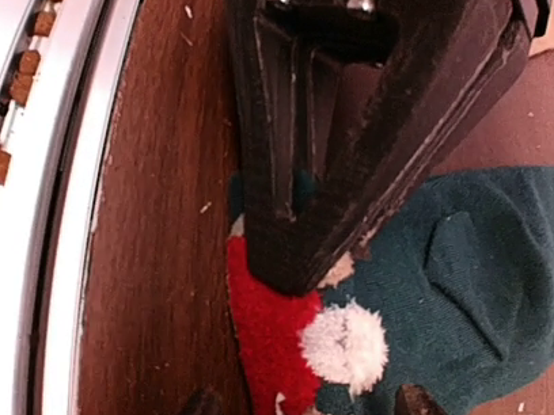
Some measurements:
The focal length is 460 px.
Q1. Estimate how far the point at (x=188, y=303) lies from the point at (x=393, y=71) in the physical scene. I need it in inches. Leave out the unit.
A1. 2.9

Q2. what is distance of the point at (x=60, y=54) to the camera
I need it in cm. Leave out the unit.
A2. 11.2

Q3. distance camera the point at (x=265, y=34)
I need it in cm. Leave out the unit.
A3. 10.0

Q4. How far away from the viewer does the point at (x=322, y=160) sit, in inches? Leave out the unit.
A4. 4.7

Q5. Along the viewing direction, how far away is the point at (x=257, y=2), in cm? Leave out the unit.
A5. 9.7

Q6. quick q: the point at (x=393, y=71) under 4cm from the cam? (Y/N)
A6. N

